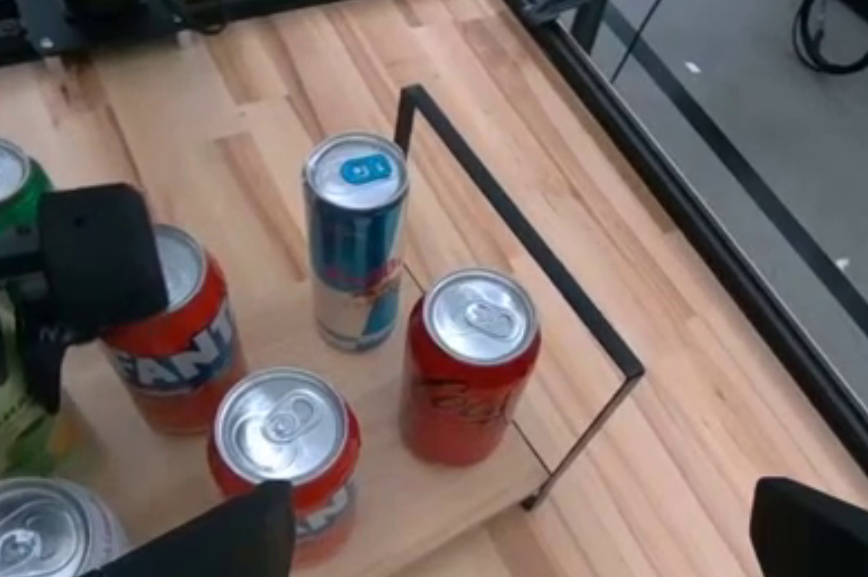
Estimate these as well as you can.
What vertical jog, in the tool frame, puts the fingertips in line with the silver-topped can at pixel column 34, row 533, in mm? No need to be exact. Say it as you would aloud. Down ninety-four millimetres.
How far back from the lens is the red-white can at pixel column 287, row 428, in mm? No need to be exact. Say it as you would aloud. Three hundred four millimetres.
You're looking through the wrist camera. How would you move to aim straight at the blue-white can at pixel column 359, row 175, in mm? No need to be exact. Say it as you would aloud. Left sixty-four millimetres; up twenty-four millimetres.
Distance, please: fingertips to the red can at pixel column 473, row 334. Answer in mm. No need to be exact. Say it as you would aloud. Two hundred thirty-three millimetres.
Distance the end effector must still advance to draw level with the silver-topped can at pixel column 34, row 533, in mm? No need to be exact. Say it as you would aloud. One hundred thirty-seven millimetres.
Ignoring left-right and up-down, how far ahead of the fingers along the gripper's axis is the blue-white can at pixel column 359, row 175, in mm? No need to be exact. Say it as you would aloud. Two hundred seventy-six millimetres.
